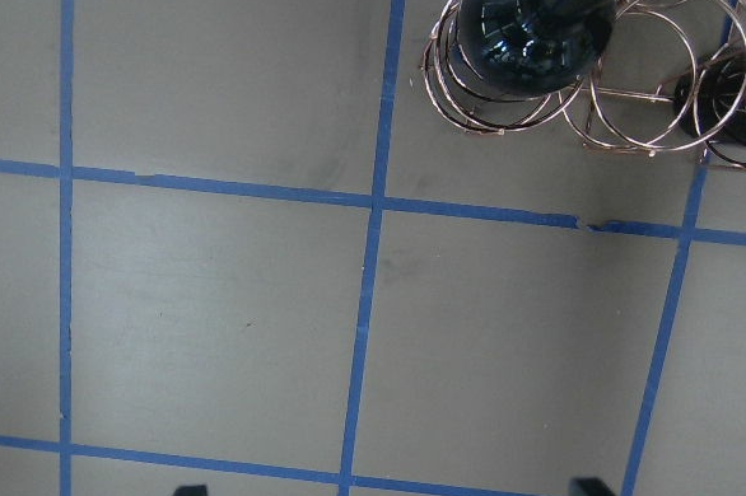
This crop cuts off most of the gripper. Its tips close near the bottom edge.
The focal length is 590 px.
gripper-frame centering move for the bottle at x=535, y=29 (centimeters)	right: 7, then up: 16
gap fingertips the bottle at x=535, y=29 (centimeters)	20
